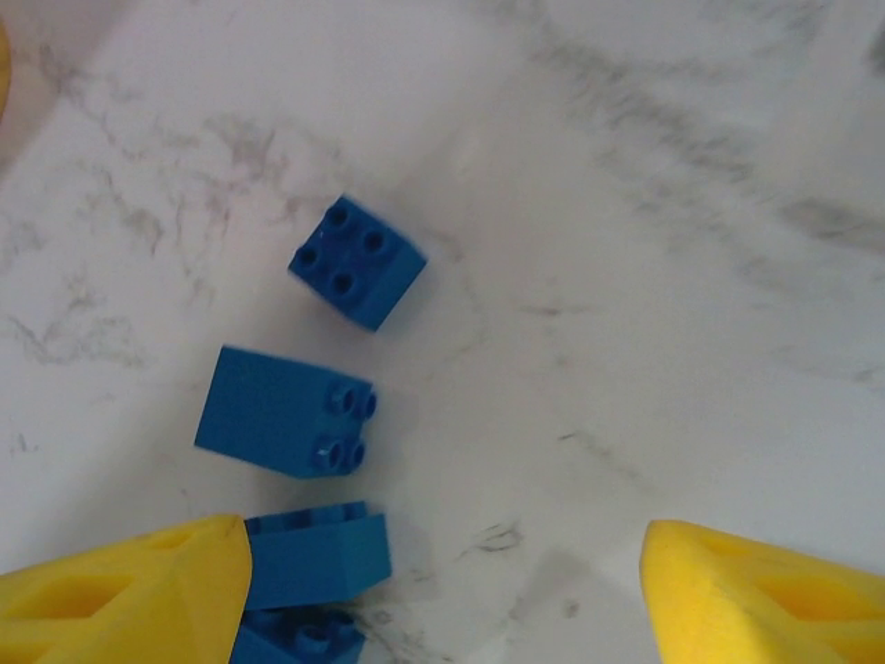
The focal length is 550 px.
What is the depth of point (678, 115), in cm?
17.3
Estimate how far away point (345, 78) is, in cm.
21.4
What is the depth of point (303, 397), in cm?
15.5
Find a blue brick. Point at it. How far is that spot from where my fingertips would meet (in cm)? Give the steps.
Where the fingertips would meet: at (445, 546), depth: about 9.3 cm
Blue brick: at (315, 555), depth: about 14.4 cm
Ahead = object depth - fingertip depth = 14.4 - 9.3 = 5.1 cm
Right of the fingertips: about -3.4 cm
Down from the fingertips: about 2.2 cm
Straight-line distance = sqrt(ahead^2 + right^2 + down^2) = sqrt(5.1^2 + (-3.4)^2 + 2.2^2) = 6.5 cm
